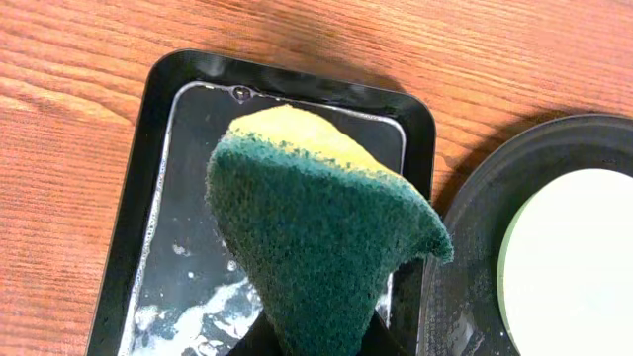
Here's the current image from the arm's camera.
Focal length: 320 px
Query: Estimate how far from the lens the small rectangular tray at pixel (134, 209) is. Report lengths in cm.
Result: 19.5 cm
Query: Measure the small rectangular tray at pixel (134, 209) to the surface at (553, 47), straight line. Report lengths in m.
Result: 0.374 m
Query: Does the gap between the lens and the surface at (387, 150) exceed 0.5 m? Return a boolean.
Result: false
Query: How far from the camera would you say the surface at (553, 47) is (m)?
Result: 0.296 m
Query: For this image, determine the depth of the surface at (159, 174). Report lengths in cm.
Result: 21.8 cm
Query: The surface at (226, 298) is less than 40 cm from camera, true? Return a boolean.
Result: true
